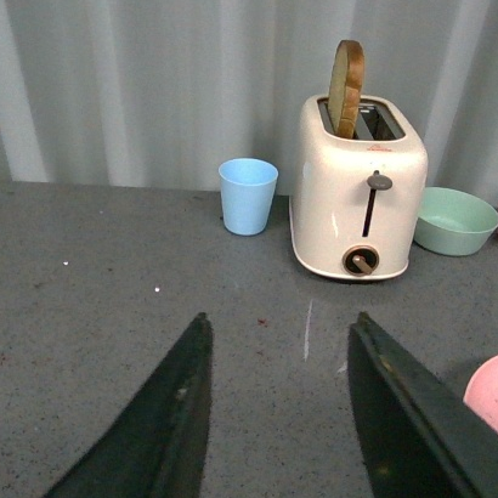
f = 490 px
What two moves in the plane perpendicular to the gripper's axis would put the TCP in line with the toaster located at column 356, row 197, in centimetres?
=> You'd move 12.0 centimetres right and 15.5 centimetres down.
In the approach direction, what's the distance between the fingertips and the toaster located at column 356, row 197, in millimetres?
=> The toaster located at column 356, row 197 is 374 millimetres ahead.
